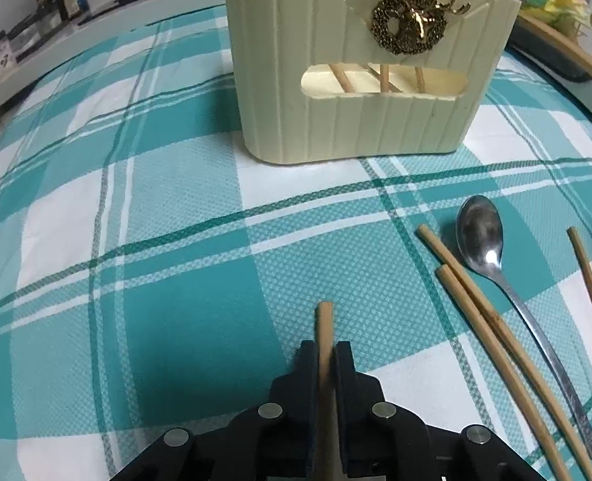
**Where in the image do you see the metal spoon, and how far from the camera (in millimeters)? Write "none" for anything that's not in the picture.**
(488, 247), 132 millimetres

**What depth does the camera see the spot at (239, 223) at?**
159 millimetres.

**how much farther is the spot at (90, 177) compared to the spot at (236, 396)**
76 millimetres.

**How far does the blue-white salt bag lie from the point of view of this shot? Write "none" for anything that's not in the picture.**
none

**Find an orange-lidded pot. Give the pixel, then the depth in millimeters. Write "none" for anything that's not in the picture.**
none

